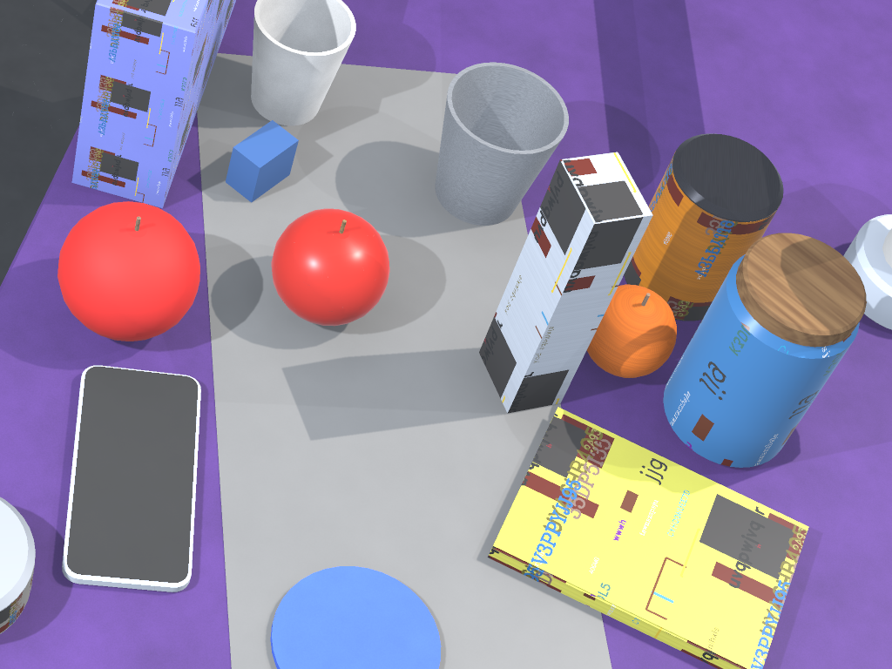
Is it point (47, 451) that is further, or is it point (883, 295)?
point (883, 295)

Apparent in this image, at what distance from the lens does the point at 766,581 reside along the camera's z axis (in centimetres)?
113.3

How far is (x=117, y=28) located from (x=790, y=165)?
20.70 inches

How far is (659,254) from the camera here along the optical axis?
4.017ft

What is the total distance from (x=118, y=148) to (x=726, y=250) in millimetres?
386

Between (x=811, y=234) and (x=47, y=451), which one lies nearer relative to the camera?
(x=47, y=451)

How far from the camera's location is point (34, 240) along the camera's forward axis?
117.2 cm

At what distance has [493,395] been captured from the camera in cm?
118.4

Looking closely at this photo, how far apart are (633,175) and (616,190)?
0.924 ft

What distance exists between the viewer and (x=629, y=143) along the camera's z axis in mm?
1355

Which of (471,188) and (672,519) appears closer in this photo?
(672,519)

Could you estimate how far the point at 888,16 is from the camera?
1.52 m

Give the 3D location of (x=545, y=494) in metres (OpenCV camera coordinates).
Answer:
(0.059, 0.095, 1.133)

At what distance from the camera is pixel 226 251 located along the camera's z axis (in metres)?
1.20

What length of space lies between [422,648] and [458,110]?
0.38 m

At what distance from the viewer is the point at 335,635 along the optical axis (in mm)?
1049

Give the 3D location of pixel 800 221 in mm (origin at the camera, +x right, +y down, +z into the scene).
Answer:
(251, -80, 1348)

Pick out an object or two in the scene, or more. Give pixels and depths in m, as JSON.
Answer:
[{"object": "phone", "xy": [133, 480], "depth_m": 1.074}]
